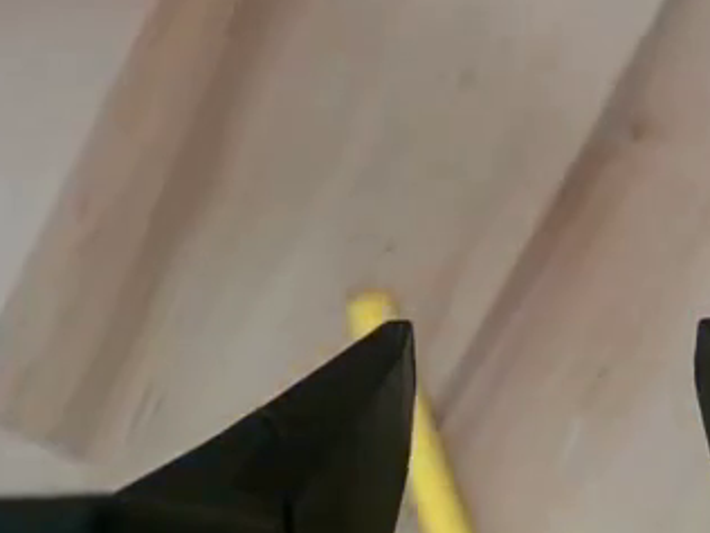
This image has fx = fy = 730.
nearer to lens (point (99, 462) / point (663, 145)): point (663, 145)
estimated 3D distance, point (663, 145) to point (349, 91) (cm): 7.0
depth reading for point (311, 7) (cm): 15.0
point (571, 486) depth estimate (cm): 17.4
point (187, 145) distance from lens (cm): 15.8
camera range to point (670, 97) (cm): 15.0
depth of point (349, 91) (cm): 15.4
